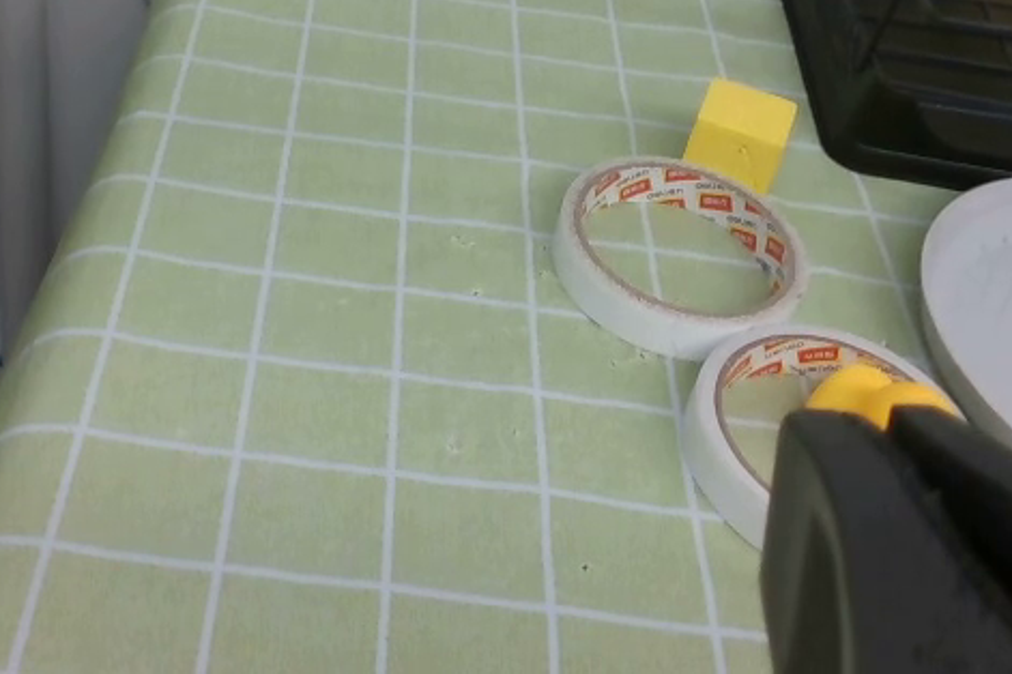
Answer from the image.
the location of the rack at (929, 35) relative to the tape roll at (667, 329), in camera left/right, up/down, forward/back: 0.157 m right, 0.120 m up and 0.155 m forward
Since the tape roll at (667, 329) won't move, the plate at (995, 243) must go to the left in the image to meet it.
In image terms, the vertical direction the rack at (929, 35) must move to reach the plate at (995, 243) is down.
